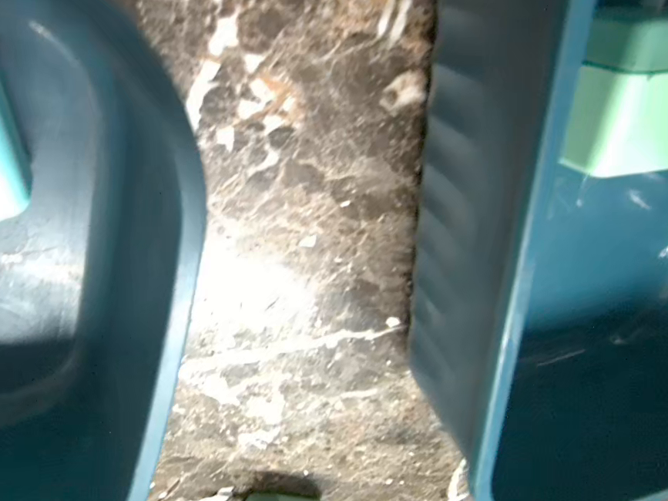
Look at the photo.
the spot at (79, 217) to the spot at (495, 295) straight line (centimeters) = 12
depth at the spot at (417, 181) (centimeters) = 20
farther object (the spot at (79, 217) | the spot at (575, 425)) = spot at (575, 425)
